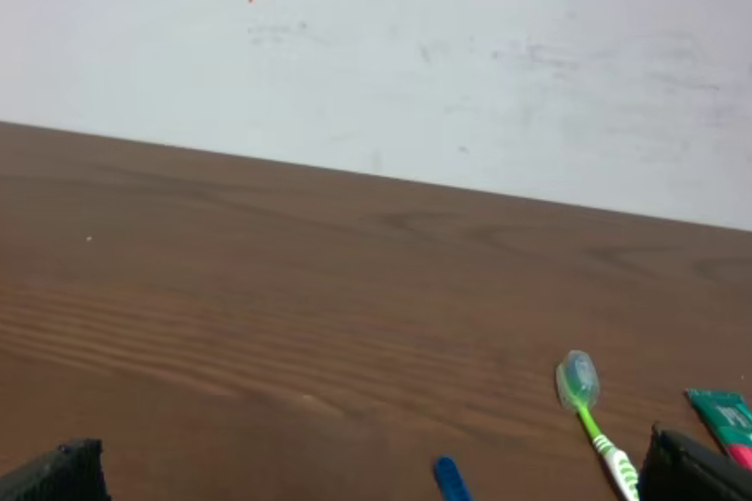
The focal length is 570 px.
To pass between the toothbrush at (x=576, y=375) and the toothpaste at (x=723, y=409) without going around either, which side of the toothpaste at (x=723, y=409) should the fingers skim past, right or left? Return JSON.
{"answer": "left"}

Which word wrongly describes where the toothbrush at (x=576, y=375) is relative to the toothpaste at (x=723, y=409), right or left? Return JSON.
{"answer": "right"}

